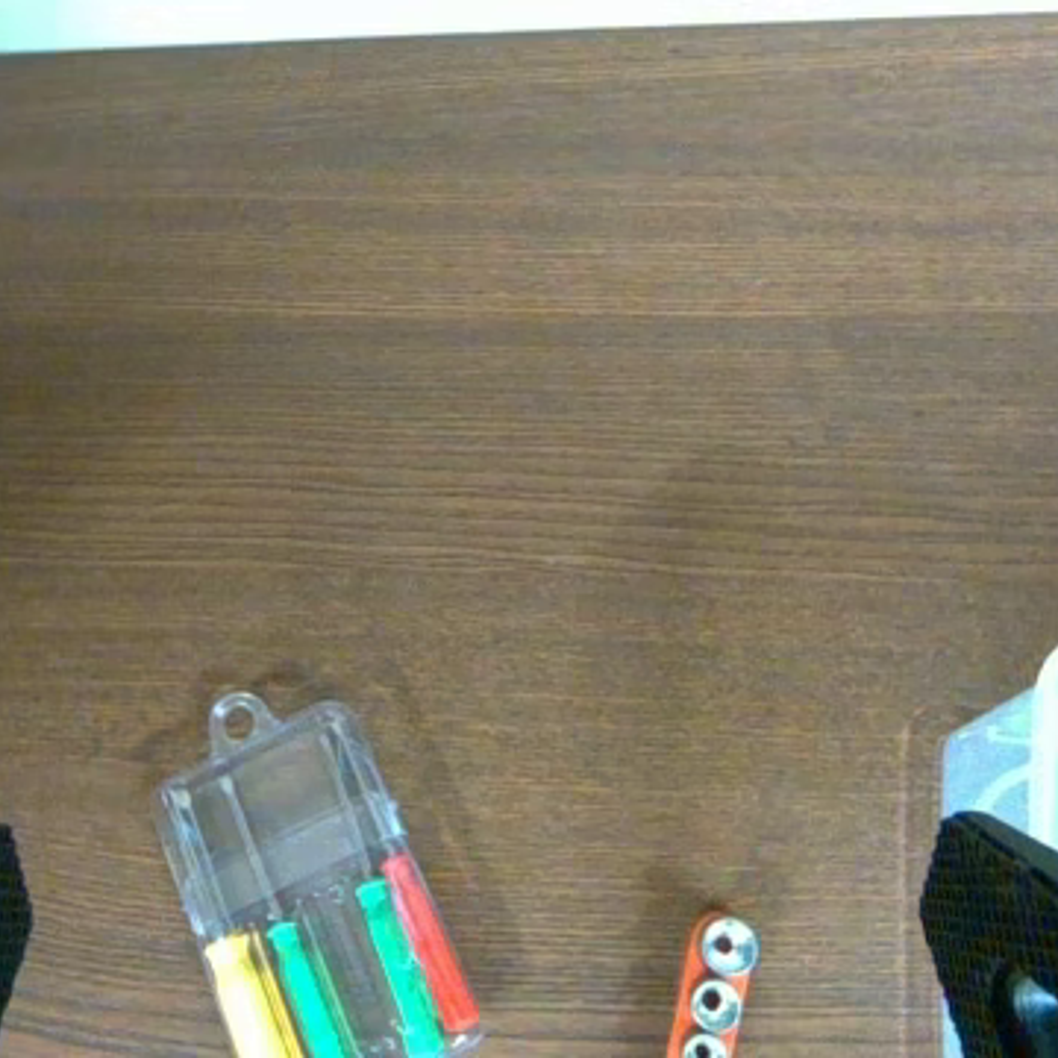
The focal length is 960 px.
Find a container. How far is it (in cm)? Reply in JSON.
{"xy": [333, 959], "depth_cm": 29.8}
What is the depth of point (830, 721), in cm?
31.4
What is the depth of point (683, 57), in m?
0.413
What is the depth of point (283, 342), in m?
0.384
